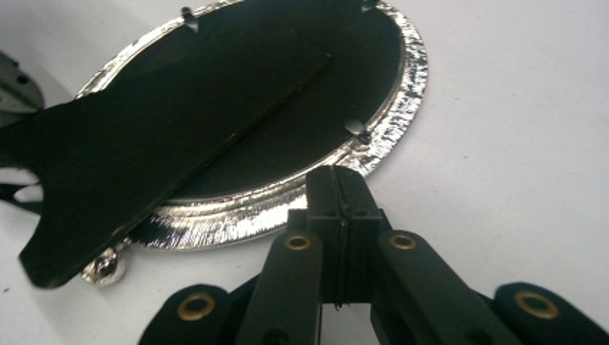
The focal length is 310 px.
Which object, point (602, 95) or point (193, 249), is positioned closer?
point (193, 249)

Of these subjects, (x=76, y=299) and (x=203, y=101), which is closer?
(x=76, y=299)

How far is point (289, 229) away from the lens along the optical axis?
0.08 m

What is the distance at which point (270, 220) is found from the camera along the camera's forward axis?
0.10m

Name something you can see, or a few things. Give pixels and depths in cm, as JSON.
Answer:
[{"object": "stand", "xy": [145, 151], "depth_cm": 10.5}]

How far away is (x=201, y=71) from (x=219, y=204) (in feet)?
0.20

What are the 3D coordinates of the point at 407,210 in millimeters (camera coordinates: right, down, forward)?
(38, 14, 116)

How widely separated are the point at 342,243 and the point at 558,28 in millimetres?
197

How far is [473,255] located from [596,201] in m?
0.06

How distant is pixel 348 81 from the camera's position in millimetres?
137

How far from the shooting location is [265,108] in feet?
0.40

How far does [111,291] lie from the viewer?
3.87 inches

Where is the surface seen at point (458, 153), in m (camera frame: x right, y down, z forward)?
(0.065, -0.008, 0.130)

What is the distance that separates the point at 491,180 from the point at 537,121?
1.73 inches

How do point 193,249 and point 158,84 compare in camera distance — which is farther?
point 158,84

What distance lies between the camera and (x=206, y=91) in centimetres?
12.3

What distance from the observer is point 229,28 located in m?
0.15

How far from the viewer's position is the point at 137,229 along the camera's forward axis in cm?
10.3
